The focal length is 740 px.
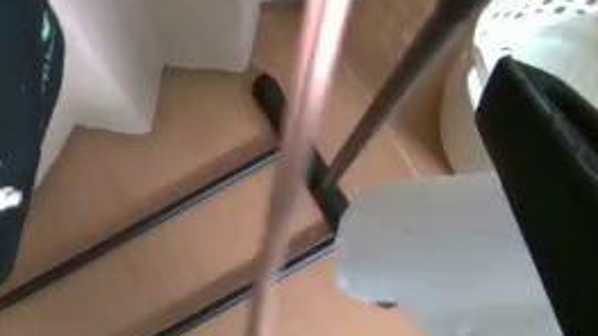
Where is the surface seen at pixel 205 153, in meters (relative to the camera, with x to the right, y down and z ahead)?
(-0.156, -0.025, 1.218)

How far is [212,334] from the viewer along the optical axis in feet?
3.828

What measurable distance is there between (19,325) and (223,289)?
1.092ft

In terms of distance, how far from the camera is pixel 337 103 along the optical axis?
1240 millimetres

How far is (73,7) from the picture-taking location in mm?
706

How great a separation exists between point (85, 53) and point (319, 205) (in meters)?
0.524

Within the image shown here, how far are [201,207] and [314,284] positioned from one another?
0.706 ft

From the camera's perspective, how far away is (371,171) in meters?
1.224

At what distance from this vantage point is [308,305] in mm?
1190

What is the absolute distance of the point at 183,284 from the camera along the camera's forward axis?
117.5 cm

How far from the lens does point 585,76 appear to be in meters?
1.244

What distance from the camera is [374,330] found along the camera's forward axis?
1.192 m

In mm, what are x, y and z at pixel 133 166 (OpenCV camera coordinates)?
(-275, -2, 1203)

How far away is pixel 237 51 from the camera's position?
3.705 feet

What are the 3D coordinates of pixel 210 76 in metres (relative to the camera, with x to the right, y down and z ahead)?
(-0.152, -0.156, 1.244)
